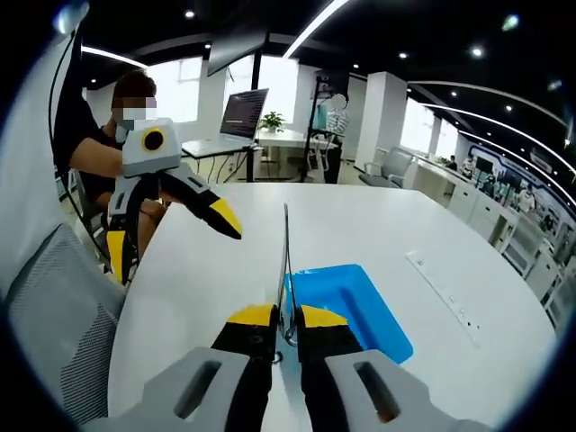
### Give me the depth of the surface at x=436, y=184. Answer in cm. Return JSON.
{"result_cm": 251}

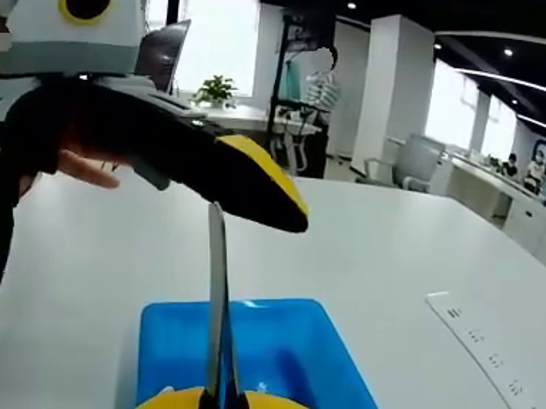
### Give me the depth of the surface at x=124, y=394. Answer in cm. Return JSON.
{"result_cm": 15}

